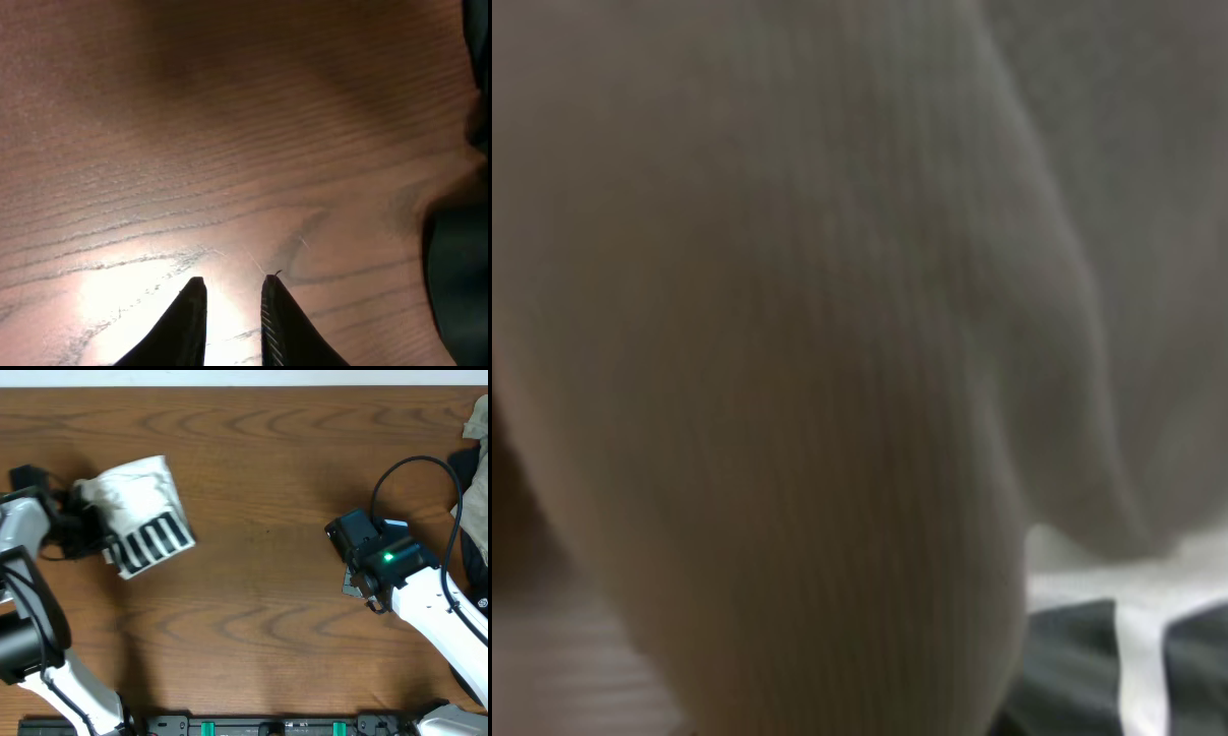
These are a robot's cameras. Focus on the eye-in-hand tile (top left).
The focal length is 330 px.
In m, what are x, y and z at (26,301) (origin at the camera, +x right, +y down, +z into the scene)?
(-0.124, 0.068, 0.184)

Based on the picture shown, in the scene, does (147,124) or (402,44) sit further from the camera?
(402,44)

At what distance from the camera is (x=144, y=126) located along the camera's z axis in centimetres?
18.7

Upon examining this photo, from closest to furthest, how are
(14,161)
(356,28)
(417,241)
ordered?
(14,161), (356,28), (417,241)

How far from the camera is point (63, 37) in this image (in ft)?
0.563

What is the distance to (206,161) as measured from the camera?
7.76 inches

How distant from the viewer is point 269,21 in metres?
0.195

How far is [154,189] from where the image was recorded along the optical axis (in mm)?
192

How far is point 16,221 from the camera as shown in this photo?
0.178m

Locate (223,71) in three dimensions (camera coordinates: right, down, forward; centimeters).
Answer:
(-1.2, -6.5, 19.3)

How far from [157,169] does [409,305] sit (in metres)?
0.204

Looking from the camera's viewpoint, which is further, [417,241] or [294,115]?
[417,241]

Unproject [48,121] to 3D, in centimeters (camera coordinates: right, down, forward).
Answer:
(-10.6, -3.3, 17.5)

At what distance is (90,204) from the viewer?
18.5 centimetres

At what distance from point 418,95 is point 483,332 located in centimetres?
18.0

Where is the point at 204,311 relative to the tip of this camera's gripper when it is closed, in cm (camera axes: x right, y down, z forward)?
(-0.7, -0.2, -1.1)

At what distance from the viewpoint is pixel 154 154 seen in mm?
190

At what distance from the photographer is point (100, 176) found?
18.5cm

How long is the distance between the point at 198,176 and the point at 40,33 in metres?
0.113

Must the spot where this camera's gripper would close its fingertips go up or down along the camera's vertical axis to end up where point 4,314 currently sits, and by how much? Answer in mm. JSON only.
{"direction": "down", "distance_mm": 40}

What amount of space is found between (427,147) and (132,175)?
196 mm

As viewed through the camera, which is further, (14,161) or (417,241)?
(417,241)

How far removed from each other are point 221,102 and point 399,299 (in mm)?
187

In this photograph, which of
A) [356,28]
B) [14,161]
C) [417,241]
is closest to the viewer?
[14,161]

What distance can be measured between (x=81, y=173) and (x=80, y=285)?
6.6 centimetres

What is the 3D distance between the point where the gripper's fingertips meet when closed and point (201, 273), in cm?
11.5

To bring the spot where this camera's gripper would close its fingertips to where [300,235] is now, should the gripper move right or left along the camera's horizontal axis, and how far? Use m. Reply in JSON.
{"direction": "right", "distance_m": 0.040}
